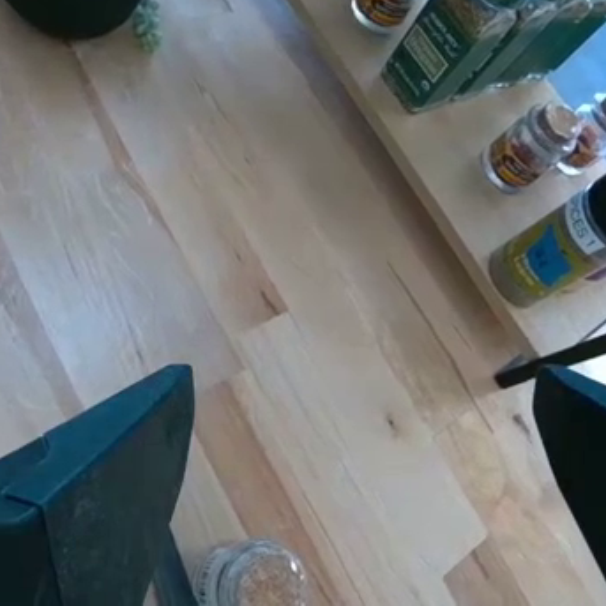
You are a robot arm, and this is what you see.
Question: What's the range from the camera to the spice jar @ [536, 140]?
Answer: about 376 millimeters

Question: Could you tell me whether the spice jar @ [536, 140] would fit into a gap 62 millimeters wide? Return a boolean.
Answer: true

